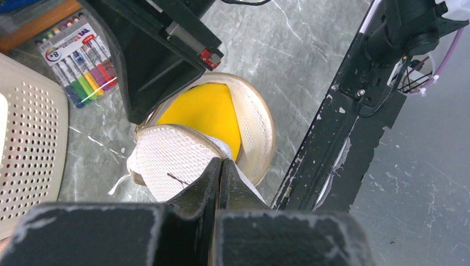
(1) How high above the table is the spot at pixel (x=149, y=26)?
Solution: 265 mm.
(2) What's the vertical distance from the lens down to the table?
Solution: 395 mm.
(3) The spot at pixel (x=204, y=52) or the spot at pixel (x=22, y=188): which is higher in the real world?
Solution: The spot at pixel (x=204, y=52).
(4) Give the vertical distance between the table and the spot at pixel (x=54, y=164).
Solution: 36 mm.
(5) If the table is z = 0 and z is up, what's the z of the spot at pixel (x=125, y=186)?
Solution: 0 mm.
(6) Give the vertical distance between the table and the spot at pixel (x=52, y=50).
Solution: 16 mm.
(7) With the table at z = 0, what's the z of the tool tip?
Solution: 245 mm.
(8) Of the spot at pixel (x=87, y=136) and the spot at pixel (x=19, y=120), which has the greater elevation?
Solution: The spot at pixel (x=19, y=120).
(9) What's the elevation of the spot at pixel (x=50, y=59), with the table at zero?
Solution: 16 mm.
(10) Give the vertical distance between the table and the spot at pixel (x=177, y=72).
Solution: 213 mm.
